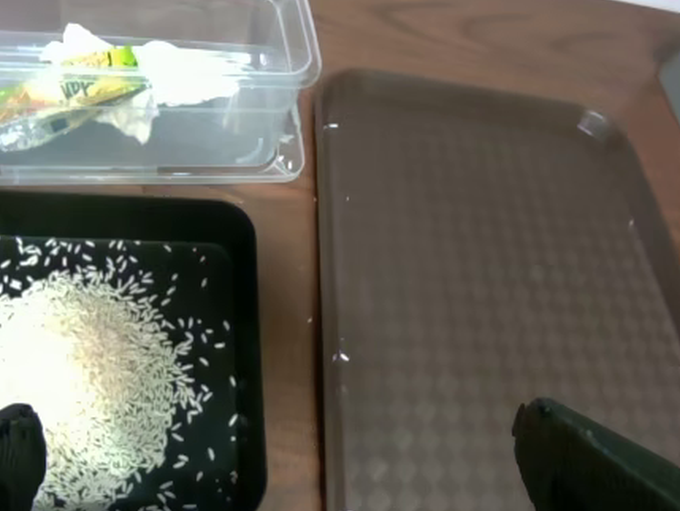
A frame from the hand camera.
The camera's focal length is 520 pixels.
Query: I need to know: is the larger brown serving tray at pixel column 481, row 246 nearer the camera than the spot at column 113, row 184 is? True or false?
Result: false
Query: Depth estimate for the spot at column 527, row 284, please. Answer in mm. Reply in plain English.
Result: From the lens, the spot at column 527, row 284 is about 411 millimeters away.
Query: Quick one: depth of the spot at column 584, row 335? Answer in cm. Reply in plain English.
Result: Looking through the camera, the spot at column 584, row 335 is about 40.4 centimeters away.
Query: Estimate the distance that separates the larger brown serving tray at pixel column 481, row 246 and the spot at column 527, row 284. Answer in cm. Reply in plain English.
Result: The straight-line distance between the larger brown serving tray at pixel column 481, row 246 and the spot at column 527, row 284 is 4.4 centimeters.
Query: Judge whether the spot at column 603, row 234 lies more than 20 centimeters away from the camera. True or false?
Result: true
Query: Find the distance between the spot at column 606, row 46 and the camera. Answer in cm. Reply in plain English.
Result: The estimated depth of the spot at column 606, row 46 from the camera is 59.7 centimeters.
